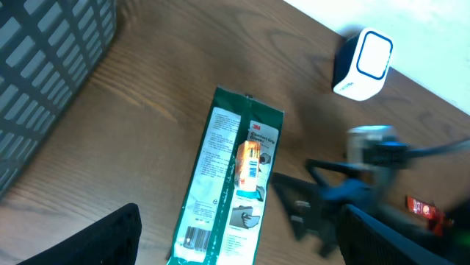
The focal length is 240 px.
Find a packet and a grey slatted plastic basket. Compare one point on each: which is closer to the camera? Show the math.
Packet: pixel (216, 236), depth ≈ 36.6 cm
Grey slatted plastic basket: pixel (57, 32), depth ≈ 20.9 cm
Compare the depths: 20.9 < 36.6
Closer to the camera: grey slatted plastic basket
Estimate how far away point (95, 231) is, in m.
0.070
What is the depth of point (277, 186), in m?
0.283
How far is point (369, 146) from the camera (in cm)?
21.6
